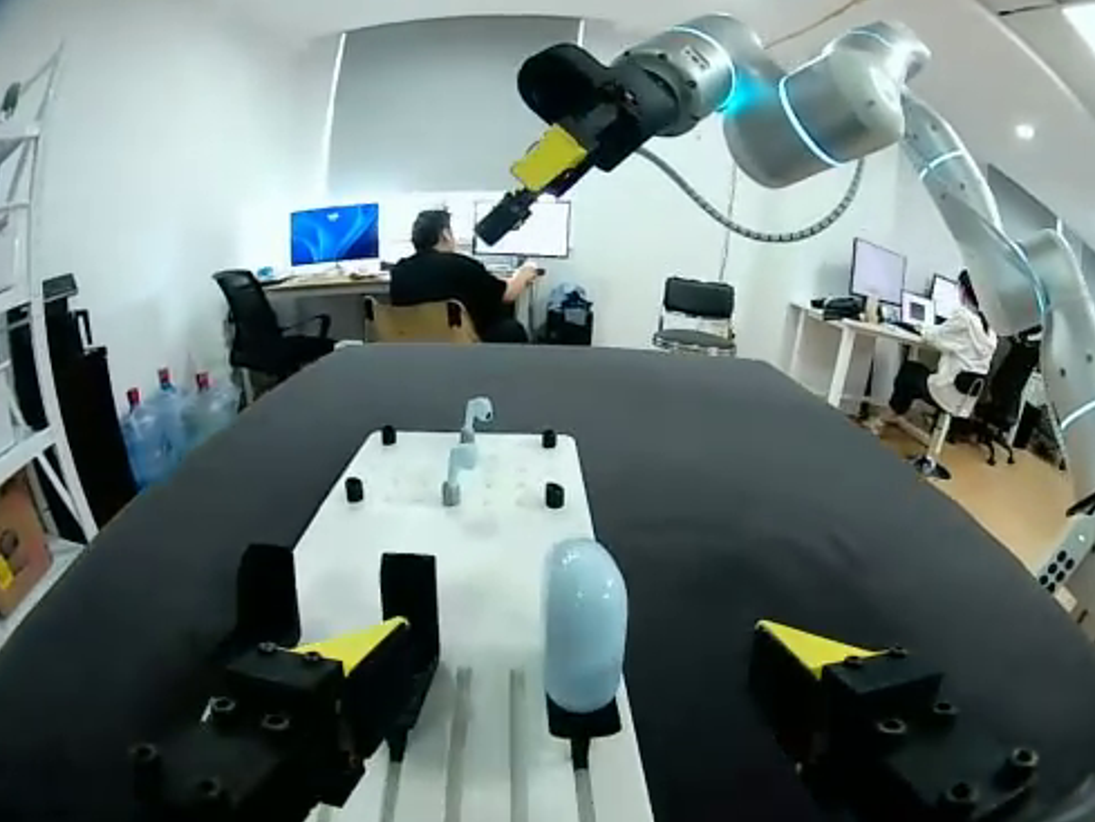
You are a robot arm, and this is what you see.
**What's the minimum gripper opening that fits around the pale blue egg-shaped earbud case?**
roughly 0.022 m

